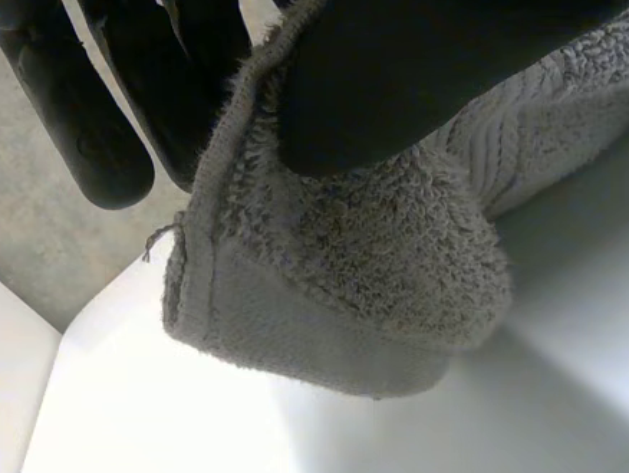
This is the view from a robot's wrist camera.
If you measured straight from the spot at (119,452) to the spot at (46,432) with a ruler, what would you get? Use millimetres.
148
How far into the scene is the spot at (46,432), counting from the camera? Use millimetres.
445
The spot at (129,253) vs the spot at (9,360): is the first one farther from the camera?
Yes
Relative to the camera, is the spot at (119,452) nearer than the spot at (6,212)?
Yes
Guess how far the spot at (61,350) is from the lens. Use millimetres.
587
